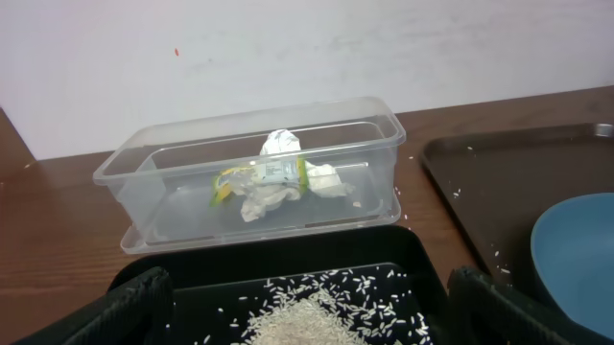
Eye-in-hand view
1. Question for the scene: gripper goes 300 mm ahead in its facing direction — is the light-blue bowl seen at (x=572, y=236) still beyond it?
Nope.
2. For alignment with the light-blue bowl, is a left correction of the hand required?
Nope.
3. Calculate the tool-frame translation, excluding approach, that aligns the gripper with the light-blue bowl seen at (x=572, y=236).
231 mm right; 97 mm down.
